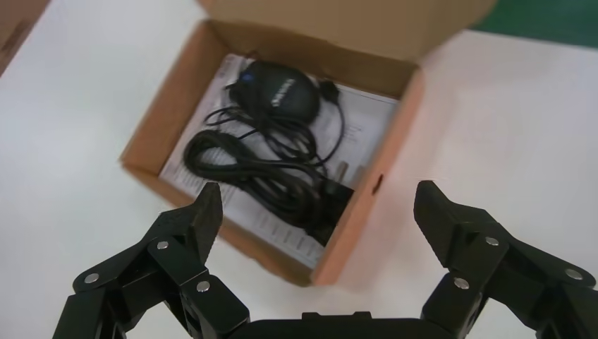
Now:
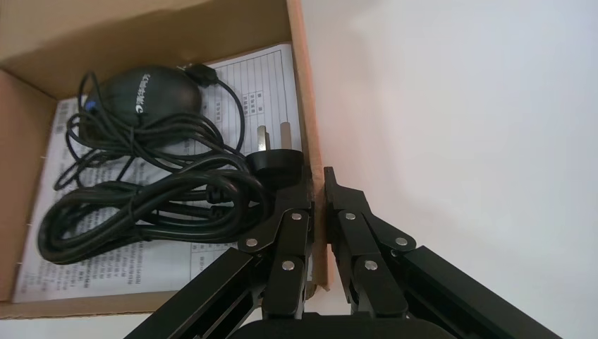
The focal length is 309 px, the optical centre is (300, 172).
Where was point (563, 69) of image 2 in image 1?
out of view
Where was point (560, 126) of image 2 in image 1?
out of view
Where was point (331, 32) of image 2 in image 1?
[467, 91]
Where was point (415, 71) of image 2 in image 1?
[549, 142]
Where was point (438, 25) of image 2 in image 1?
[580, 101]
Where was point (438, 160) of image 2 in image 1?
[565, 230]
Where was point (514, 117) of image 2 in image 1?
out of view
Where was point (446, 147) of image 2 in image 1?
[575, 219]
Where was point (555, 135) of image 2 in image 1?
out of view
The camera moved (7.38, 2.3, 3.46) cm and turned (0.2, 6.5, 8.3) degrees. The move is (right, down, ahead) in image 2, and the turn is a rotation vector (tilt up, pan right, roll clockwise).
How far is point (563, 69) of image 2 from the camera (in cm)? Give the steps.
Same point in image 1: out of view, so can't triangulate
Estimated depth ≈ 18.1 cm
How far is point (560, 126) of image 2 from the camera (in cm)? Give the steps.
Same point in image 1: out of view, so can't triangulate
Estimated depth ≈ 17.6 cm
